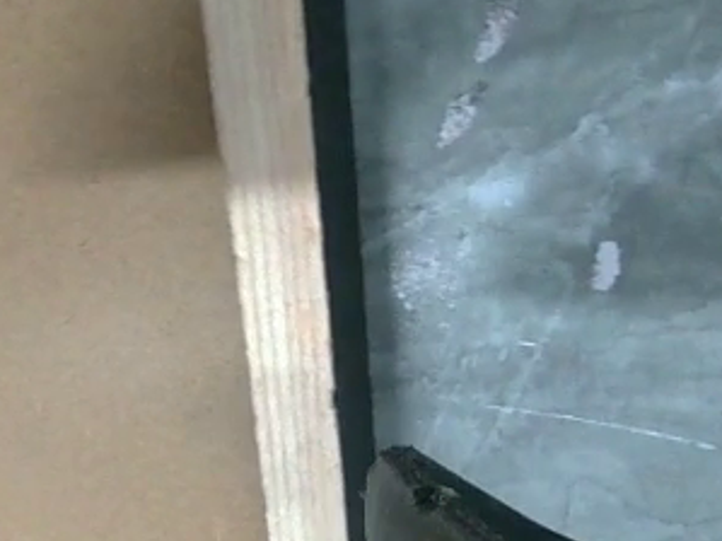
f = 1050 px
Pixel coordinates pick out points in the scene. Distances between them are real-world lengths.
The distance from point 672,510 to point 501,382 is 35 millimetres.
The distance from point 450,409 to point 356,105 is 56 millimetres.
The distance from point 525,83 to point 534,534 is 76 millimetres.
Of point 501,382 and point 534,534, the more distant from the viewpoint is point 501,382.
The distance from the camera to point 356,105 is 170 millimetres.
